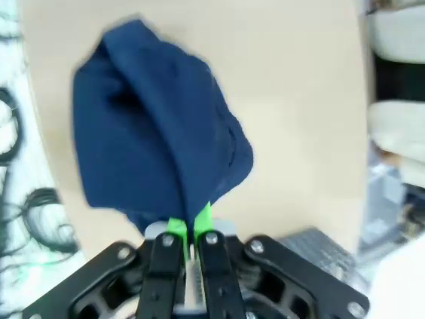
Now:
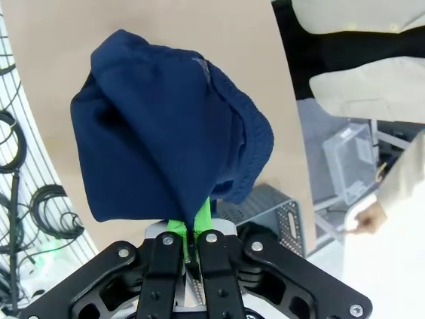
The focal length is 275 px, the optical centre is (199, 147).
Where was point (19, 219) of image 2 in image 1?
[9, 219]
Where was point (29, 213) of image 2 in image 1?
[21, 215]
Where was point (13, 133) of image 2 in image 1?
[13, 118]
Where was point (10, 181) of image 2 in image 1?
[3, 175]
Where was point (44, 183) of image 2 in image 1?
[42, 185]
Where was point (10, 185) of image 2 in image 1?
[3, 179]
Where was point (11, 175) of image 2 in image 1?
[5, 168]
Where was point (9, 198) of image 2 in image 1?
[0, 194]
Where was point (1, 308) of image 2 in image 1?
out of view
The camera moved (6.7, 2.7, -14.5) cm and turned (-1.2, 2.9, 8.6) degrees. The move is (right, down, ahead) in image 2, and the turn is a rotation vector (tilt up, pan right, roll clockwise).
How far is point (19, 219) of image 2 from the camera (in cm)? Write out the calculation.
Match in image 1: (9, 219)
Lens distortion: too large to triangulate
Estimated depth ≈ 68.1 cm
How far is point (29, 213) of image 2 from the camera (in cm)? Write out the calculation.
Match in image 1: (21, 215)
Lens distortion: too large to triangulate
Estimated depth ≈ 68.8 cm
